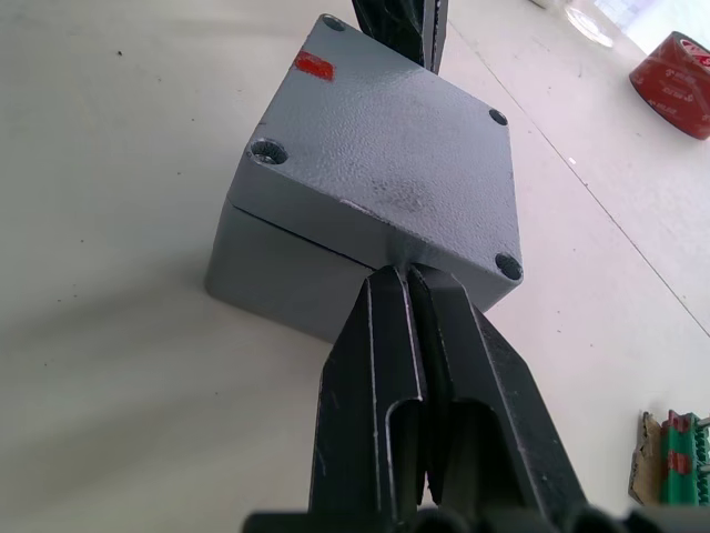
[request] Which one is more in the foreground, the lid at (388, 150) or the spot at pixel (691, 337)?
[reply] Closer: the lid at (388, 150)
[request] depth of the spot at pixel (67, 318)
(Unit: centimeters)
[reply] Somewhere near 11 cm.
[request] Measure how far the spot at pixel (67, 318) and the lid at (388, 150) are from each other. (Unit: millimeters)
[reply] Approximately 93 mm.
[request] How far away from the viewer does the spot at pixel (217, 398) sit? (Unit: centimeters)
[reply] I'd estimate 11 cm.
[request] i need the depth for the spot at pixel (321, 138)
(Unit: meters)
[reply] The spot at pixel (321, 138) sits about 0.10 m away.
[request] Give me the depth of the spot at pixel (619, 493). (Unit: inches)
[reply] It's 6 in away.
